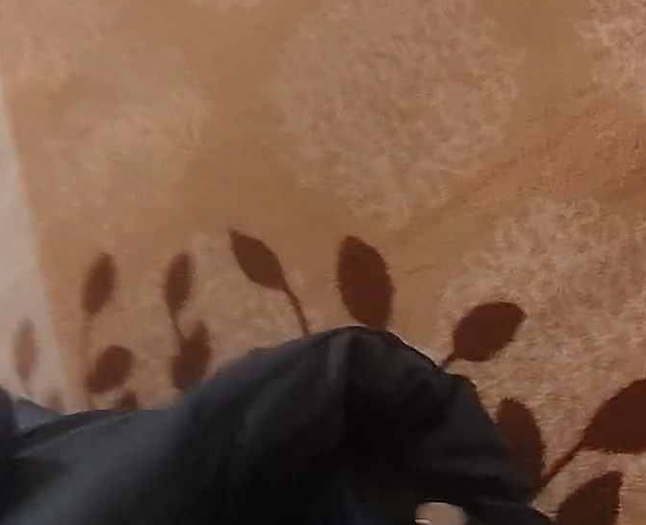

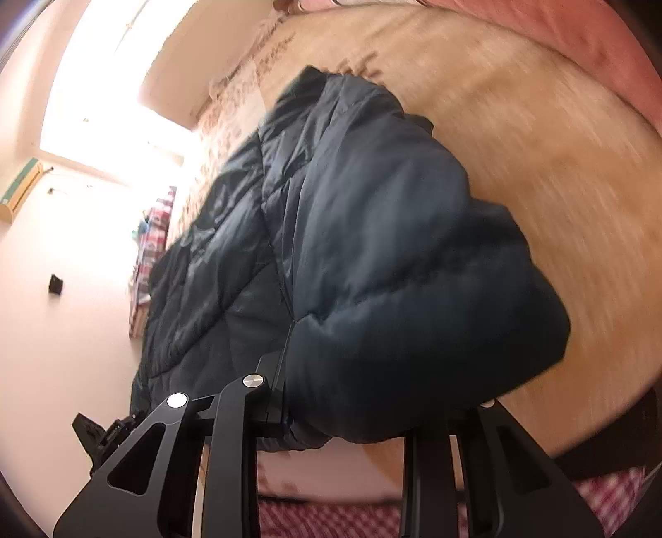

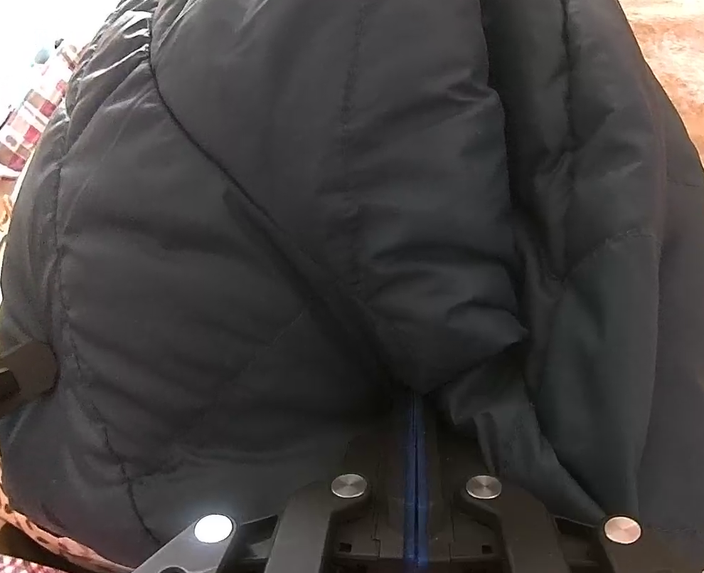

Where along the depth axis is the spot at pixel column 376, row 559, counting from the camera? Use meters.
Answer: Around 0.066m.
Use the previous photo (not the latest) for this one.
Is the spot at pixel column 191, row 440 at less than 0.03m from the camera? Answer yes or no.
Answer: No.
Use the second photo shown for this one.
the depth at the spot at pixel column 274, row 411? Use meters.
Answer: Around 0.070m.
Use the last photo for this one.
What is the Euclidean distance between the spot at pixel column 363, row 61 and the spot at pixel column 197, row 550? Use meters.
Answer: Around 0.097m.
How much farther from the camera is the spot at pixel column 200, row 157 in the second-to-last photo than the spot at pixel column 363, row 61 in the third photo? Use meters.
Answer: 0.737m.
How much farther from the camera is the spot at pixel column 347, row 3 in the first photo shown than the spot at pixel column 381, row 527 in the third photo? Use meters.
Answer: 0.182m.
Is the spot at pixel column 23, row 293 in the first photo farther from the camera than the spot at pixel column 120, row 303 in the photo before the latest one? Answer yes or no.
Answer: No.
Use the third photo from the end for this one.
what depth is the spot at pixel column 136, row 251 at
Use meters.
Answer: Around 0.263m.
